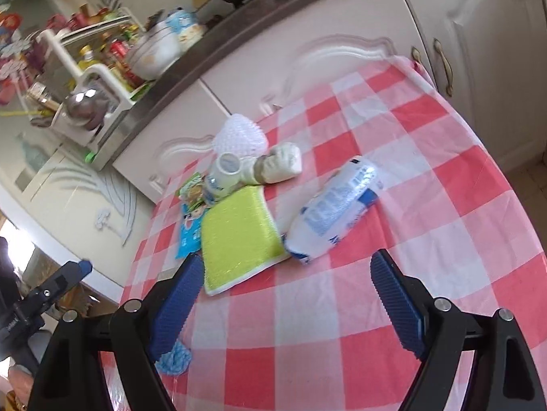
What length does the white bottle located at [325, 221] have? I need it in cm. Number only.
9.4
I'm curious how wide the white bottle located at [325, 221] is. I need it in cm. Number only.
3.7
